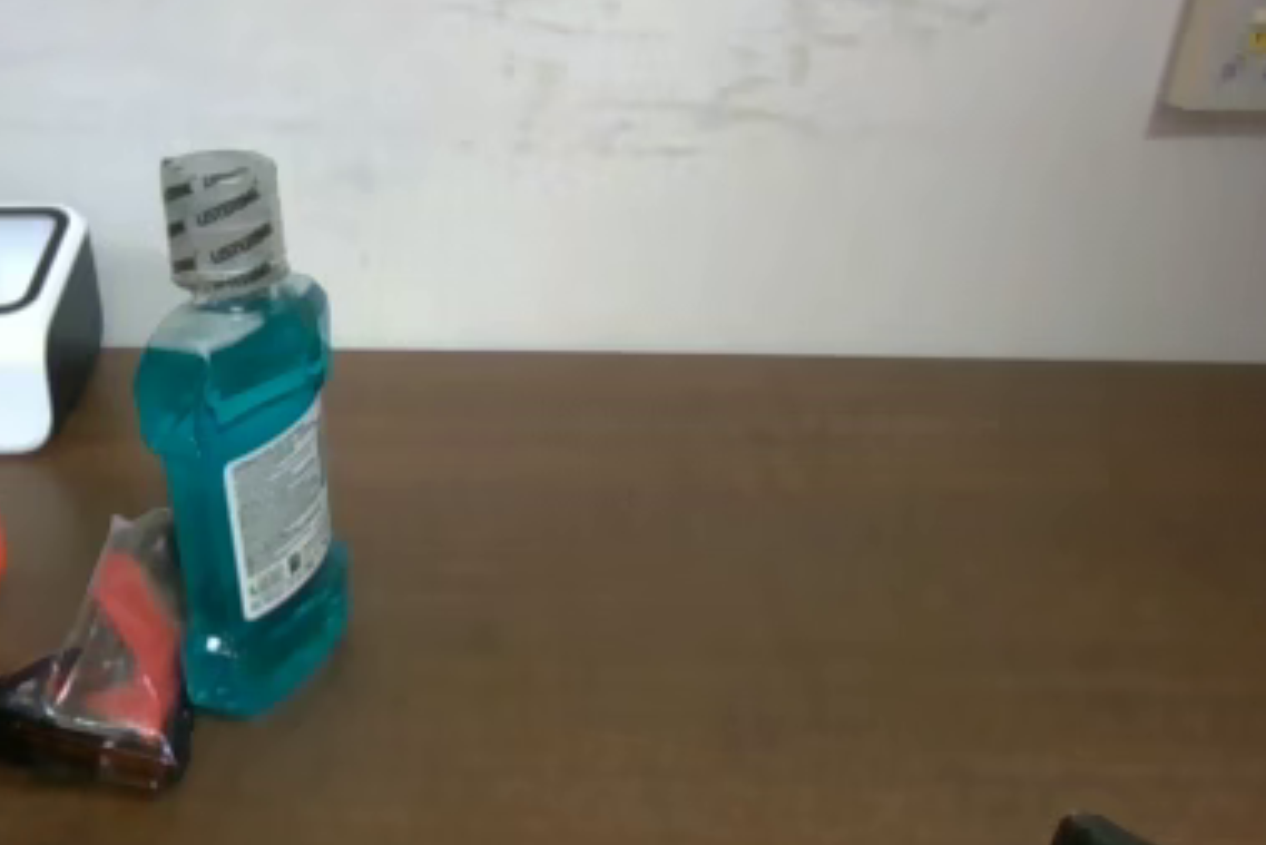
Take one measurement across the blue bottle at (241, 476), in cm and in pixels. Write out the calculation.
Actual size ~ 17.9 cm
Endpoints: (217, 151), (259, 714)
Size in pixels = sqrt((259 - 217)**2 + (714 - 151)**2) = 565 px
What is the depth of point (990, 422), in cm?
55.5
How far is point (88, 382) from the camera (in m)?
0.592
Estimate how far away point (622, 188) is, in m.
0.586
